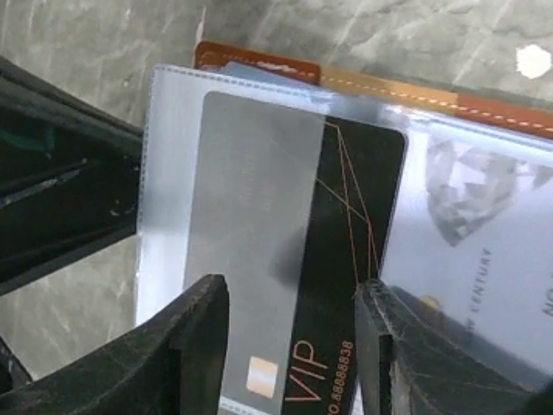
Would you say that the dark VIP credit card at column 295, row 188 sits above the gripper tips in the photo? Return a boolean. true
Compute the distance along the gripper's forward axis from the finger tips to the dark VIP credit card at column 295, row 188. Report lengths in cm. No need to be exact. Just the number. 2
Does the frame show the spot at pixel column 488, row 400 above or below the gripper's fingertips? below
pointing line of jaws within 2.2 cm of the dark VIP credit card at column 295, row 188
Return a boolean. true
